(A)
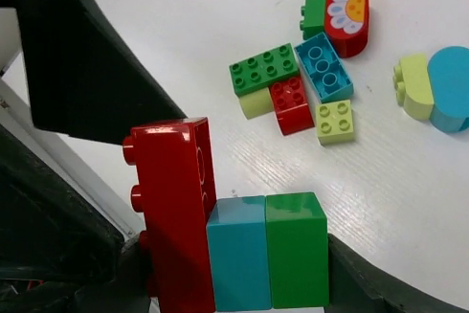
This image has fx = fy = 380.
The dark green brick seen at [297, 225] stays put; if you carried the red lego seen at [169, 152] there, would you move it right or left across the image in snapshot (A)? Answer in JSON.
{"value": "right"}
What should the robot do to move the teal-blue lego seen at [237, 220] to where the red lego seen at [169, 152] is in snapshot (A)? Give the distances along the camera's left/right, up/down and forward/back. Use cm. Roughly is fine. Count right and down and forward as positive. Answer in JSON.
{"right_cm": -2, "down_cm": -2, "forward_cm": -1}
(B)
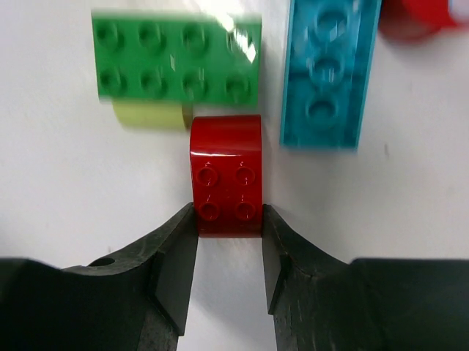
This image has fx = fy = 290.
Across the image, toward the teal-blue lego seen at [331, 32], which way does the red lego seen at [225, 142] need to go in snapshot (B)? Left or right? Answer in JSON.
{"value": "right"}
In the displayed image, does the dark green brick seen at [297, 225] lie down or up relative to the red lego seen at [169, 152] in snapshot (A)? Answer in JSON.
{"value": "down"}
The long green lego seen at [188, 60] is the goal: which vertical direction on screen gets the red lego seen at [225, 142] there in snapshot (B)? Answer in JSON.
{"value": "up"}
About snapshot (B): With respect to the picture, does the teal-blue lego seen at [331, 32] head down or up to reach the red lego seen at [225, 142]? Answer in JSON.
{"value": "down"}
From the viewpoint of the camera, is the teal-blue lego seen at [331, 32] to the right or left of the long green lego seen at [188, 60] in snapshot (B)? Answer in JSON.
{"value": "right"}
